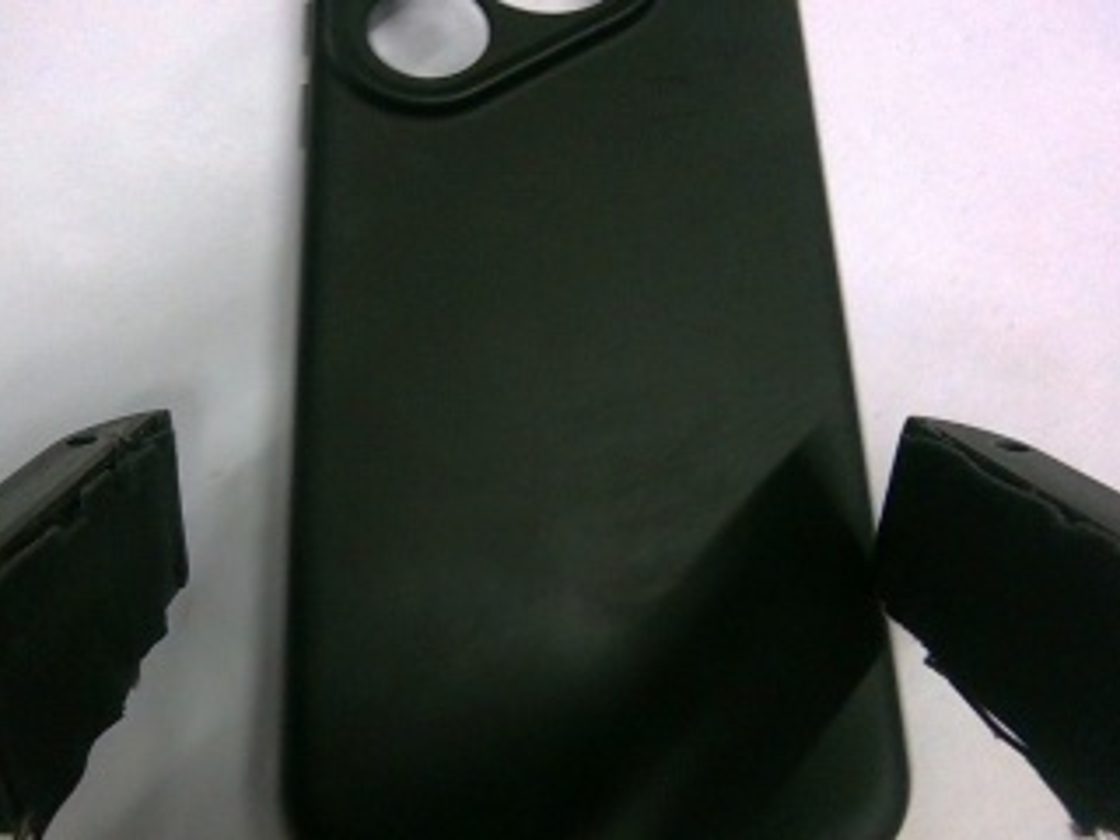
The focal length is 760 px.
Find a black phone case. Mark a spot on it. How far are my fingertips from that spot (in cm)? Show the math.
Where the fingertips would meet: pixel (523, 471), depth ≈ 11.4 cm
Black phone case: pixel (589, 659), depth ≈ 9.6 cm
Ahead = object depth - fingertip depth = 9.6 - 11.4 = -1.8 cm
Right of the fingertips ≈ 0.7 cm
Down from the fingertips ≈ 2.3 cm
Straight-line distance = √(ahead² + right² + down²) = √((-1.8)² + 0.7² + 2.3²) = 3.0 cm
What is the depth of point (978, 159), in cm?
12.5
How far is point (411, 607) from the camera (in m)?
0.097
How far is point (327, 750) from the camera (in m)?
0.094
